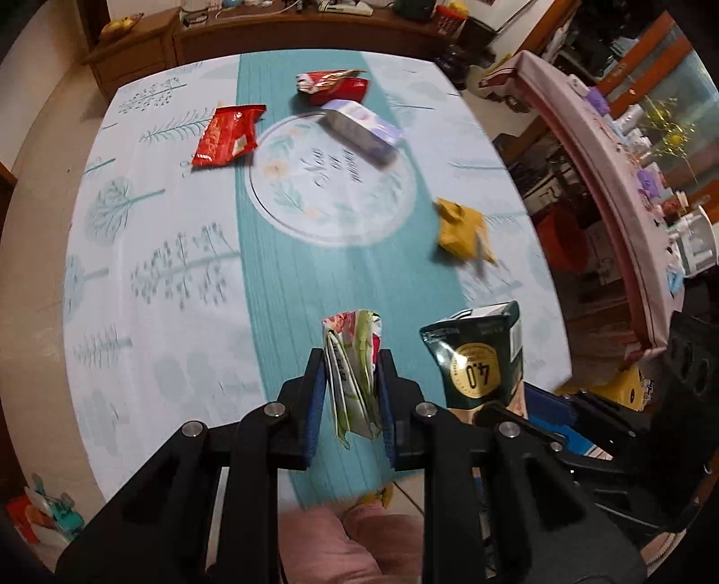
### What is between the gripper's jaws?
A crumpled, colorful wrapper is between the gripper's jaws.

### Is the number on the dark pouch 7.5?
No, it's 4.0.

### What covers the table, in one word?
Tablecloth

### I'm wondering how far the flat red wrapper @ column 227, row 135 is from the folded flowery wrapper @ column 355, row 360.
Around 32.5 cm

